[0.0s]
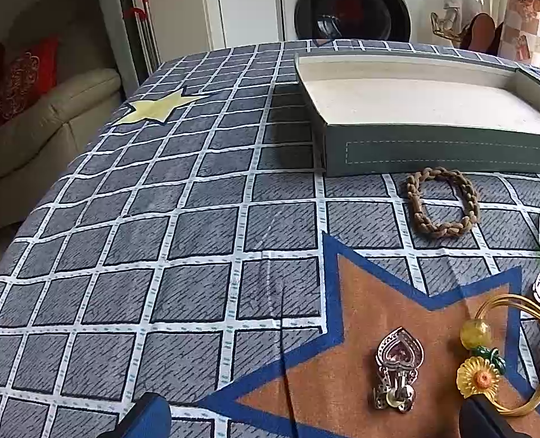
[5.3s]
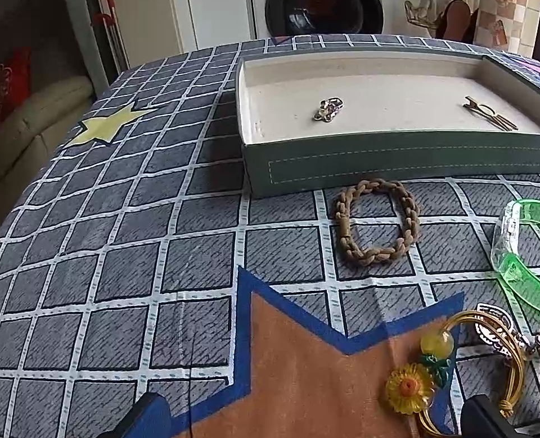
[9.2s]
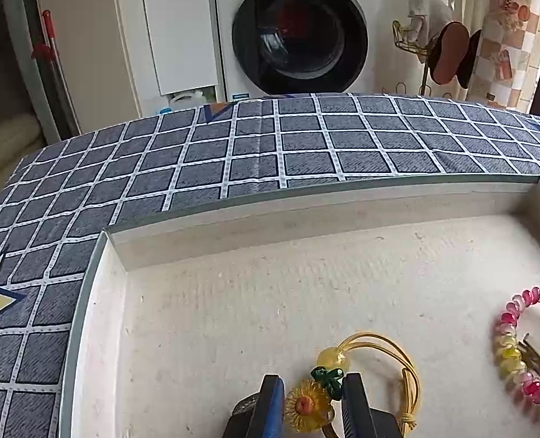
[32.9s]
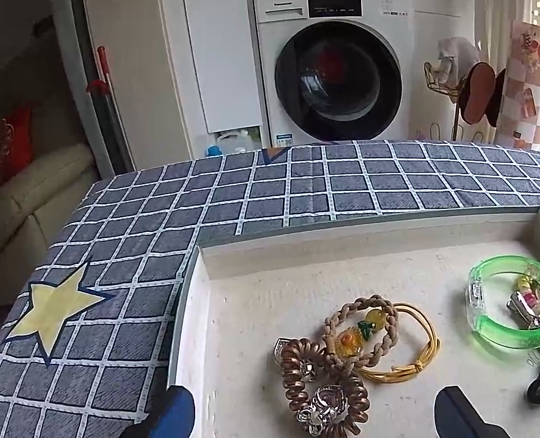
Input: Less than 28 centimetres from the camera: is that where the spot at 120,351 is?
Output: yes
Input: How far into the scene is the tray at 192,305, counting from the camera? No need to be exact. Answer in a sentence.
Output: The distance between the lens and the tray at 192,305 is 21 centimetres.
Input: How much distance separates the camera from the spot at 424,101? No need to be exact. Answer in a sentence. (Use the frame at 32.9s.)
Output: The camera is separated from the spot at 424,101 by 130 centimetres.
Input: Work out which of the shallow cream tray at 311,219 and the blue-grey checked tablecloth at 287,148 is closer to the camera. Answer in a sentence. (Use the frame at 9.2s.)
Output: Of the shallow cream tray at 311,219 and the blue-grey checked tablecloth at 287,148, the shallower in depth is the shallow cream tray.
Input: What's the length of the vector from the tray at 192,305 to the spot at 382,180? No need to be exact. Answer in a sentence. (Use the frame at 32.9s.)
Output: The distance of the tray at 192,305 from the spot at 382,180 is about 25 centimetres.
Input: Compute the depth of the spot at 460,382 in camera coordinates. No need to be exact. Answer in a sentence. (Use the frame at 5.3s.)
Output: The distance from the camera to the spot at 460,382 is 11 centimetres.
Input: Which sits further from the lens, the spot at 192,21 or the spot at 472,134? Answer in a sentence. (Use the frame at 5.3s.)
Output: Looking at the spot at 472,134 and the spot at 192,21, the one further back is the spot at 192,21.
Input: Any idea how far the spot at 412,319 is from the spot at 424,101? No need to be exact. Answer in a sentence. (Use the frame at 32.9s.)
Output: Measured in 3D, the distance from the spot at 412,319 to the spot at 424,101 is 135 centimetres.
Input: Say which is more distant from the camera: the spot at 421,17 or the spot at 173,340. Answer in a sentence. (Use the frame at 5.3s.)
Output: Checking the spot at 421,17 against the spot at 173,340, the farther from the camera turns out to be the spot at 421,17.
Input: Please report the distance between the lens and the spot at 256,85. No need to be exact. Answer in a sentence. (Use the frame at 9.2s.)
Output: The spot at 256,85 appears at a camera distance of 127 centimetres.
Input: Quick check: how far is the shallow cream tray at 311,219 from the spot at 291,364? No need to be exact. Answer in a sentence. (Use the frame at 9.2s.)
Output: Measured in 3D, the distance from the shallow cream tray at 311,219 to the spot at 291,364 is 8 centimetres.
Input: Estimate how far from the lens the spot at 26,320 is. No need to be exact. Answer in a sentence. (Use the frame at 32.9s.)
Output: The estimated depth of the spot at 26,320 from the camera is 26 centimetres.
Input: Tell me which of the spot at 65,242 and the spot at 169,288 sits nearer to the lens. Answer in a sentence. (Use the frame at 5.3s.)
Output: Of the spot at 65,242 and the spot at 169,288, the lower depth value goes to the spot at 169,288.
